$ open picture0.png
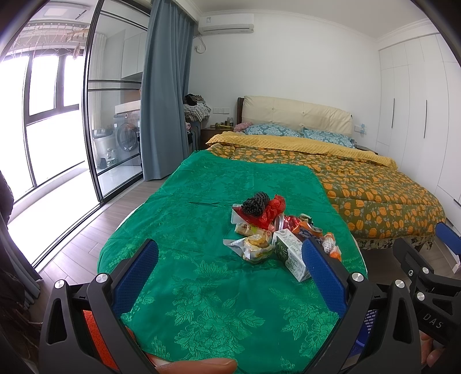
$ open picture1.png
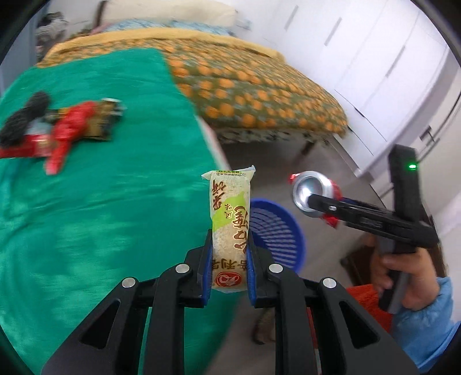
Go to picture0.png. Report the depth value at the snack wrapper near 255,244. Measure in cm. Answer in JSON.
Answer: {"value_cm": 33.0}
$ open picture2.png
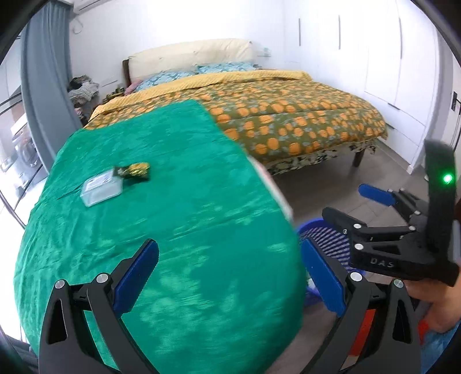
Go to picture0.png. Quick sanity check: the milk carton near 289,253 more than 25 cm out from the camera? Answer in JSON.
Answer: {"value": true}
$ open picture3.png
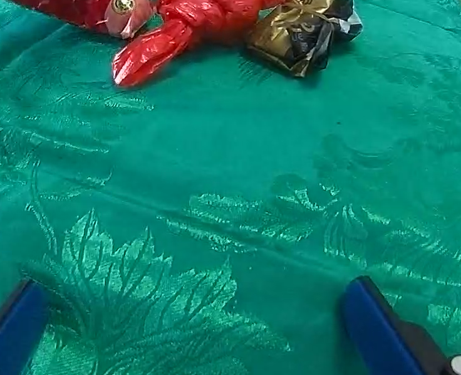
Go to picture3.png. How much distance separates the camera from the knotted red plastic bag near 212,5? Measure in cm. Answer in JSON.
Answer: {"value_cm": 18.2}
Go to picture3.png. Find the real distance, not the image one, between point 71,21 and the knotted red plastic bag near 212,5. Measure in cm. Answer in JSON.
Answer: {"value_cm": 9.0}
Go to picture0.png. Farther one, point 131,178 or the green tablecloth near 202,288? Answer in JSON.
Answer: {"value": "point 131,178"}
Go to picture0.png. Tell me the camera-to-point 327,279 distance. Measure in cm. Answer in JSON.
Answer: {"value_cm": 7.4}
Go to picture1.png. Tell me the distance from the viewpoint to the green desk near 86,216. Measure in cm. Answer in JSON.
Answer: {"value_cm": 12.9}
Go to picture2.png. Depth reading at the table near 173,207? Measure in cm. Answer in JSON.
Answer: {"value_cm": 27.2}
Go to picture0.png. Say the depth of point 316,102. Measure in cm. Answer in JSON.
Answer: {"value_cm": 211.8}
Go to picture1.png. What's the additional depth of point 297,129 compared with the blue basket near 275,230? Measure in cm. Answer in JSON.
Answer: {"value_cm": 14.2}
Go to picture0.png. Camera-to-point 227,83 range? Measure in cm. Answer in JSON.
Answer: {"value_cm": 230.2}
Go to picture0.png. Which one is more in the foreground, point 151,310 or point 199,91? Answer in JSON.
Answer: {"value": "point 151,310"}
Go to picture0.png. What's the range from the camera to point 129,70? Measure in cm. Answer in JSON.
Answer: {"value_cm": 198.7}
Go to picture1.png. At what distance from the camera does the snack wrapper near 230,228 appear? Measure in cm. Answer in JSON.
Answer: {"value_cm": 10.7}
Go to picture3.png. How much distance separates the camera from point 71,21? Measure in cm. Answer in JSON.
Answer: {"value_cm": 20.4}
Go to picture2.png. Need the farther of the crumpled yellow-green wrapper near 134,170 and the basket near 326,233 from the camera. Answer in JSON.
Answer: {"value": "basket"}
